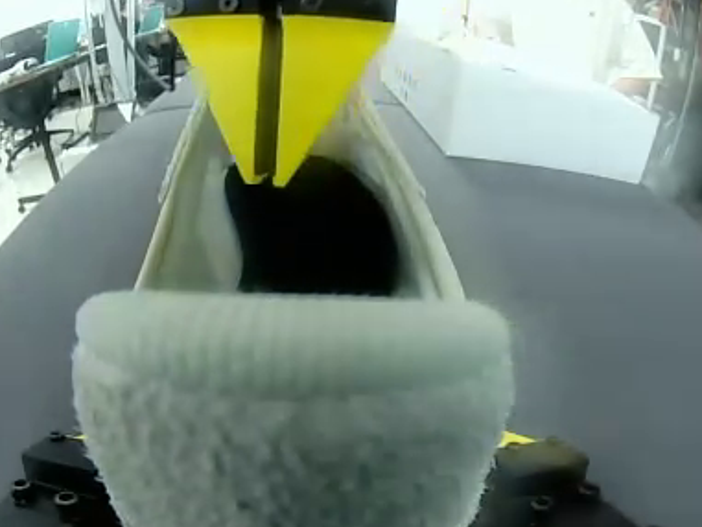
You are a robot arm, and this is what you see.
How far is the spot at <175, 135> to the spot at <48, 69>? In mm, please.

Around 1850 millimeters, point to point.

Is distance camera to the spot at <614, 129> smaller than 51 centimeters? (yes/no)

Yes.

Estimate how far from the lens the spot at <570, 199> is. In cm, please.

It's roughly 32.6 centimeters from the lens.

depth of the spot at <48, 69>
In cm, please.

135.4 centimeters.

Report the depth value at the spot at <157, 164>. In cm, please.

Its depth is about 32.8 centimeters.

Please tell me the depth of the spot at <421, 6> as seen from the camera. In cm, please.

Approximately 368.0 centimeters.

